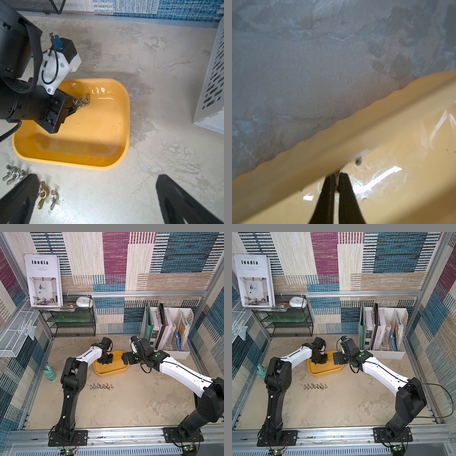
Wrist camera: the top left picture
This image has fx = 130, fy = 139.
Is it a move to the right to line the TCP up with the yellow storage box at (75, 153)? Return a boolean.
=> False
What's the depth to the yellow storage box at (75, 153) in metres?
=> 0.299
